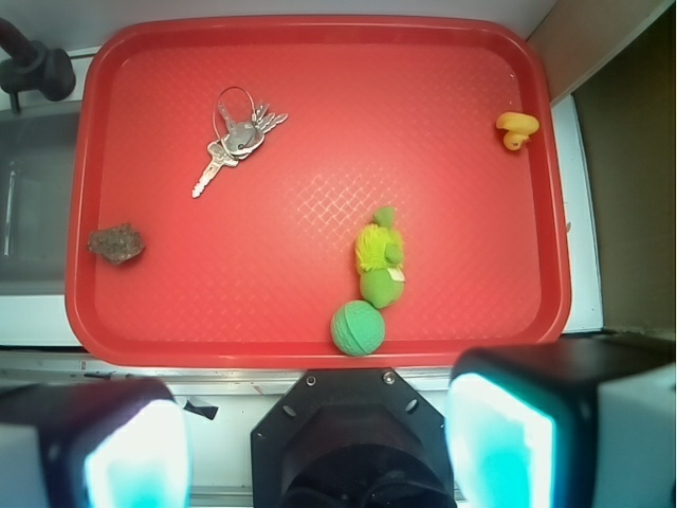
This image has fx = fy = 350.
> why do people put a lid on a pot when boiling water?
the lid keeps heat in, so the water boils faster.
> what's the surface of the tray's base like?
it has a fine raised crisscross texture all over.
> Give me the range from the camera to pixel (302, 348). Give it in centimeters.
26.5
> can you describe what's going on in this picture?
a red tray sits on a light surface with a few small things spread over it: a bunch of keys, a brown rock, a yellow duck, a fuzzy green toy and a green ball. dark gripper parts with bright glowing faces show along the bottom edge.
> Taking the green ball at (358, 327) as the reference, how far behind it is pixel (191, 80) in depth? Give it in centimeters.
4.9
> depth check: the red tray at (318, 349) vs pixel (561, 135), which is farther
pixel (561, 135)
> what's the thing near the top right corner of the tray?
it's a small yellow rubber duck lying on its side.
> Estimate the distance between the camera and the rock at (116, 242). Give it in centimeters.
26.5
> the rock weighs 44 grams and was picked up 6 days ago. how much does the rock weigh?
the rock weighs 44 grams.
